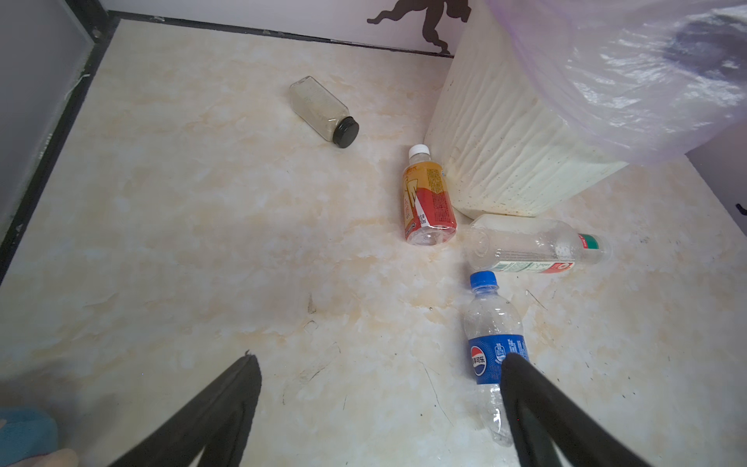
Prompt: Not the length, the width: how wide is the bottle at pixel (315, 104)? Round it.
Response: about 2 inches

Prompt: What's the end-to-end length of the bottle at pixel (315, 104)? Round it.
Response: about 4 inches

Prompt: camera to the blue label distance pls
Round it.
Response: about 10 inches

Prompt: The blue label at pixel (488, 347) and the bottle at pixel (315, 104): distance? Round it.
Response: about 14 inches

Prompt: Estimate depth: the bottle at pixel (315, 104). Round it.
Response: about 14 inches

